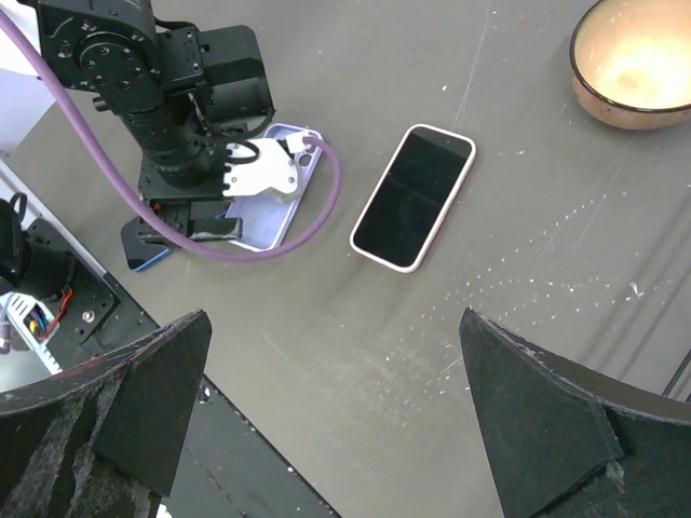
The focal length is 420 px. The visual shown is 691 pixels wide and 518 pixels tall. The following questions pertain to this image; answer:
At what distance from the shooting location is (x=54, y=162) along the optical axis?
605 millimetres

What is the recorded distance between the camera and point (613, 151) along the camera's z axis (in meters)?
0.390

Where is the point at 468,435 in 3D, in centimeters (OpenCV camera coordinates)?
(10.5, 14.8, 36.0)

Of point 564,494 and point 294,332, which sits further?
point 294,332

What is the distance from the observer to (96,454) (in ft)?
0.262

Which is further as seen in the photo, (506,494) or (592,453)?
(506,494)

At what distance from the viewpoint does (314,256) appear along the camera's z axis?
44.7 centimetres

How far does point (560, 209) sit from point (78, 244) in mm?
569

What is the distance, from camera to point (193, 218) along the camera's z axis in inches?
17.67

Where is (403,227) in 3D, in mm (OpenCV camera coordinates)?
(57, -35, 419)

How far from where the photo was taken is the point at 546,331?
36.5 cm

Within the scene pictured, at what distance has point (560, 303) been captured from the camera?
36.8 cm

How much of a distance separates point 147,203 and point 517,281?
1.180 feet

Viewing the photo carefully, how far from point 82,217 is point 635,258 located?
24.96 inches

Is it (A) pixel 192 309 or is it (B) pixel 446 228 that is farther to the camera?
(A) pixel 192 309

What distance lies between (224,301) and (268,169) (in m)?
0.154

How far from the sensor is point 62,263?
50.6cm

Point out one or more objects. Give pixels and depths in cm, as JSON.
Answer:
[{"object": "case", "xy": [270, 216], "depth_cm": 47.2}, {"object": "blue phone", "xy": [140, 255], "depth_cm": 50.5}]
